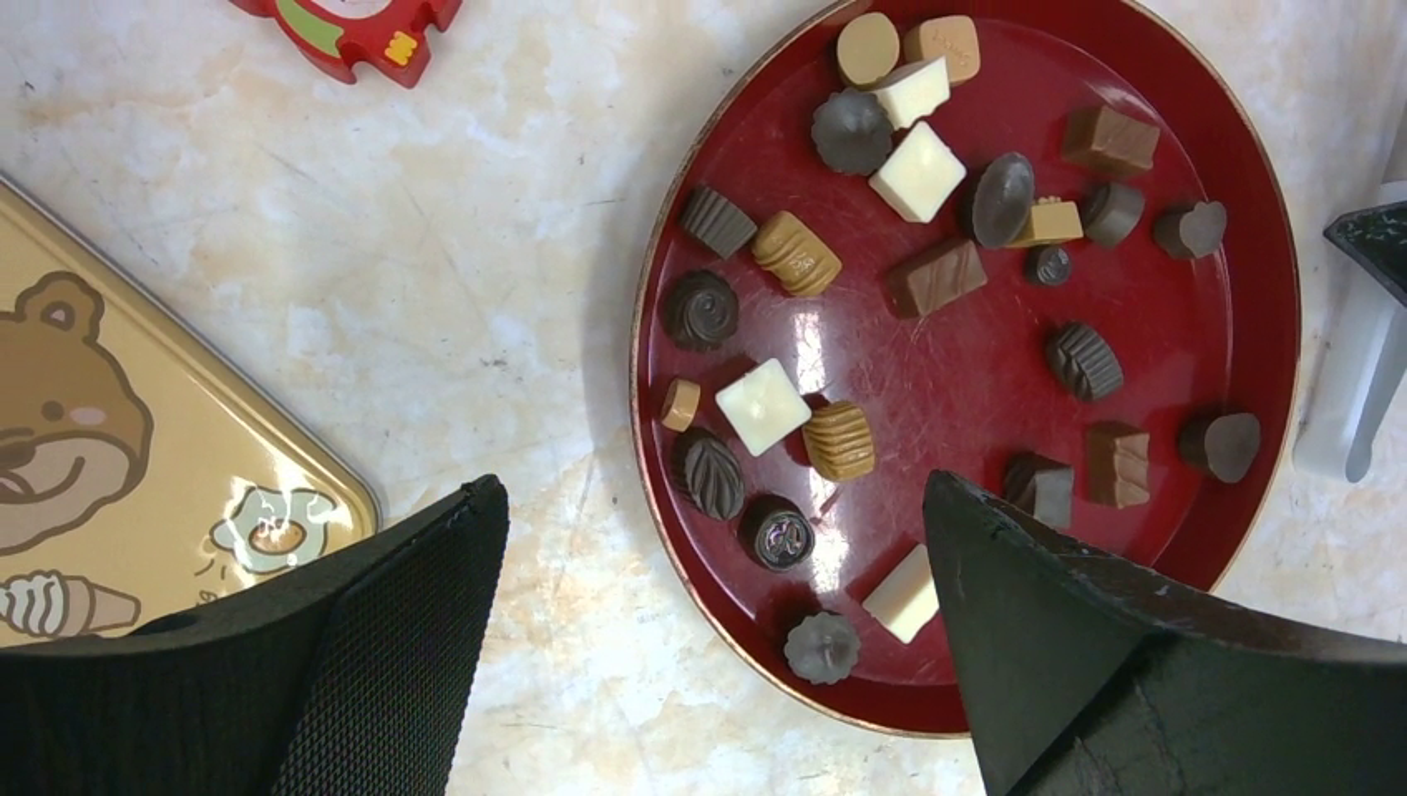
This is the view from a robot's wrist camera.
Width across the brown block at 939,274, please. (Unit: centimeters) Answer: 2.1
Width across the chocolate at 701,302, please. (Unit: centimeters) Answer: 2.7
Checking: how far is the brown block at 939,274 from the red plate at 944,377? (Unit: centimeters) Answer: 4.6
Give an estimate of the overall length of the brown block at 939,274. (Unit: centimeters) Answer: 3.7
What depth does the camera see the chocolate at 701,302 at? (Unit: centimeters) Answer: 25.1
